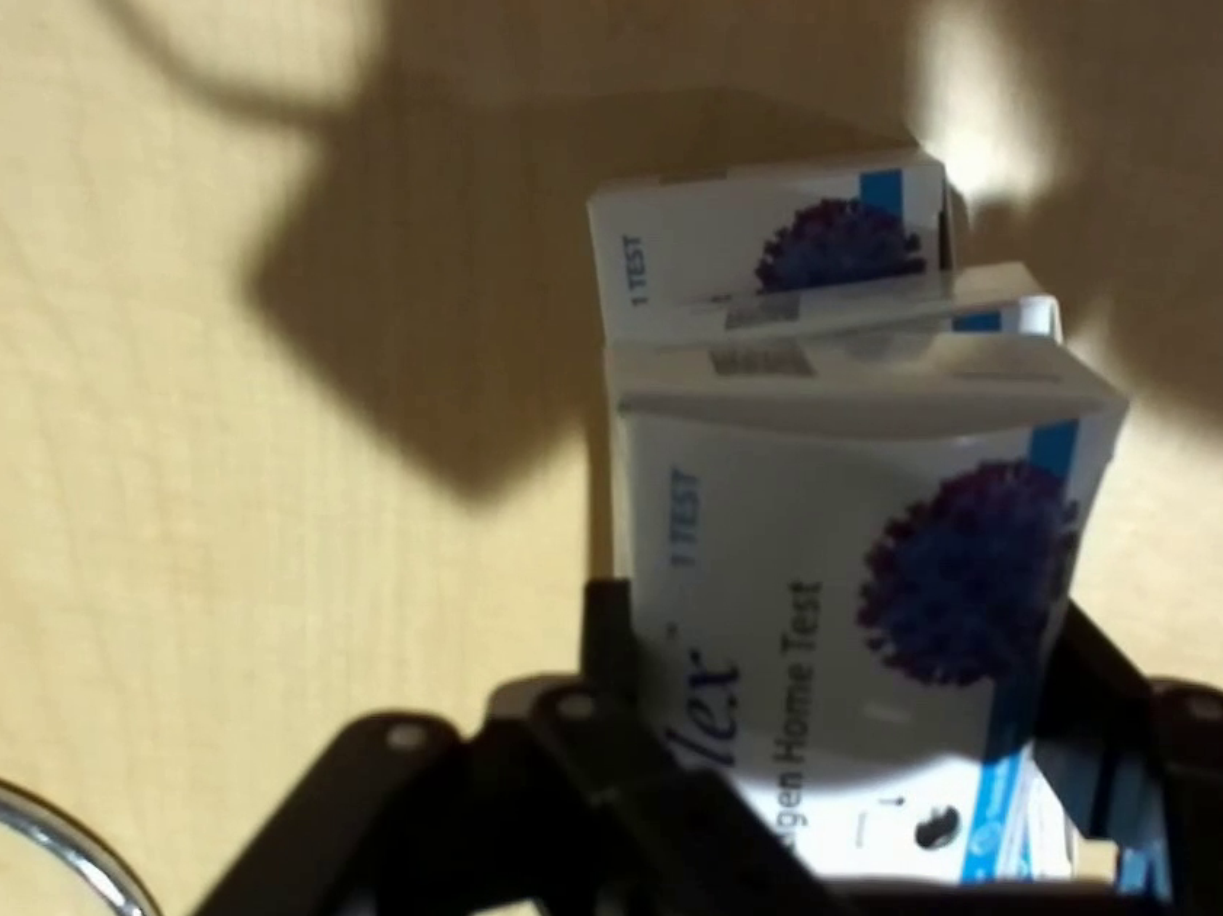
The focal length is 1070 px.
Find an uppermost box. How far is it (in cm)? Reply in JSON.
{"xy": [791, 227], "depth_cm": 19.7}
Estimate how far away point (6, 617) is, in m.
0.291
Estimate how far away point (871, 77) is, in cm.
21.2
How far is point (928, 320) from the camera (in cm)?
17.1
